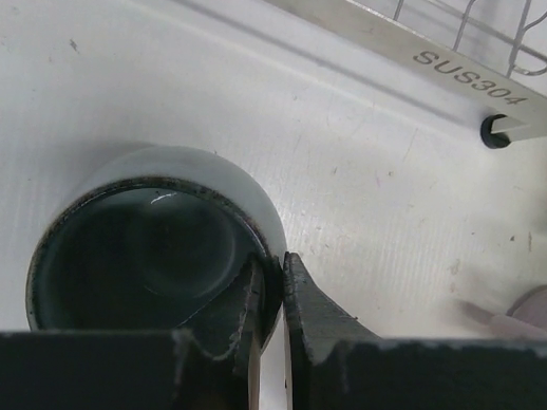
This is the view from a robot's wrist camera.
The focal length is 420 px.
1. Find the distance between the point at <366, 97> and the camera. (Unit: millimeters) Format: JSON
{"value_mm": 258}
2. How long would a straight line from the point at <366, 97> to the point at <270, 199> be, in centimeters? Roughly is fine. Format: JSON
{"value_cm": 9}
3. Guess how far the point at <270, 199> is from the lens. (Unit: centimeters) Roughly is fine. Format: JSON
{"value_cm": 24}
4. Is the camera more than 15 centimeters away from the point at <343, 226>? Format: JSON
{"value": true}
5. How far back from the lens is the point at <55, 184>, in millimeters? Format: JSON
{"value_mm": 210}
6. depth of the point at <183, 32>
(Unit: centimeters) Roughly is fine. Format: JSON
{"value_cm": 23}
